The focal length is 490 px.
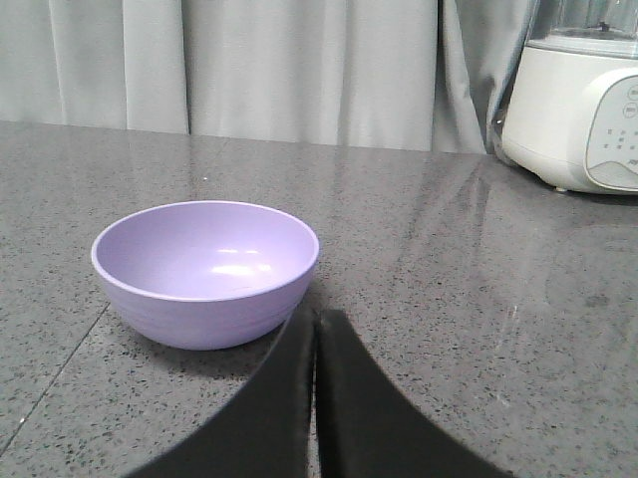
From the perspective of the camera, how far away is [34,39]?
730mm

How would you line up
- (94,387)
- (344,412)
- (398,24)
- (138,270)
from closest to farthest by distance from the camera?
(344,412), (94,387), (138,270), (398,24)

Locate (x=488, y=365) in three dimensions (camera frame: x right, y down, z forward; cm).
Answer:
(10.4, 8.7, 30.2)

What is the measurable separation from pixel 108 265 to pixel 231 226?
93mm

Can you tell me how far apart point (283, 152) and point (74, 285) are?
1.325 ft

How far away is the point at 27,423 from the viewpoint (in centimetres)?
23.9

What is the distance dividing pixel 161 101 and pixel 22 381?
0.56m

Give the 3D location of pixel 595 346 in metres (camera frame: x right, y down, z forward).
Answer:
(0.182, 0.081, 0.328)

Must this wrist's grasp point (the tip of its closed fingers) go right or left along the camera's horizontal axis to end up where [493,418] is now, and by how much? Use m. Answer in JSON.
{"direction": "right", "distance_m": 0.092}

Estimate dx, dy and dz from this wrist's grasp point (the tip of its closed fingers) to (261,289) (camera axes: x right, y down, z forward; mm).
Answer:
(-29, 4, 132)

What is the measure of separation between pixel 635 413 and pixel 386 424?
27.1 centimetres

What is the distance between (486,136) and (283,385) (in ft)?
2.50

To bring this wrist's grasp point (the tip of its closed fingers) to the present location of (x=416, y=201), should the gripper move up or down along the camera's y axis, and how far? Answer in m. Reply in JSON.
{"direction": "up", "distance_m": 0.055}

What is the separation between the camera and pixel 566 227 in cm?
51.7

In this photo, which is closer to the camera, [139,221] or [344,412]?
[344,412]

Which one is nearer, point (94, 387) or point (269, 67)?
point (94, 387)

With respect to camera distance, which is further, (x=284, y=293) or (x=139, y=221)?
(x=139, y=221)

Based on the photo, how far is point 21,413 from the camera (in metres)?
0.24

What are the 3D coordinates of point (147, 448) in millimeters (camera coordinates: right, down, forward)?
(-79, 104, 231)

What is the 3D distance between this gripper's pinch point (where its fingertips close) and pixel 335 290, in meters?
0.25

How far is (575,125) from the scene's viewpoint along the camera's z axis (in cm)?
56.7

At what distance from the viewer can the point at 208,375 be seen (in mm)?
276

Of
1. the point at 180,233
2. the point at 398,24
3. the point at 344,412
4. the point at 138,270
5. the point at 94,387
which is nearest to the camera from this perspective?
the point at 344,412

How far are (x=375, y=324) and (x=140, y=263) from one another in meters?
0.16

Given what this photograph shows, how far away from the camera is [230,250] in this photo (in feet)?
1.16

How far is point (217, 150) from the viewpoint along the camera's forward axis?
0.69 metres

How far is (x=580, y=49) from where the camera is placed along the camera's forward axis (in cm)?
56.4
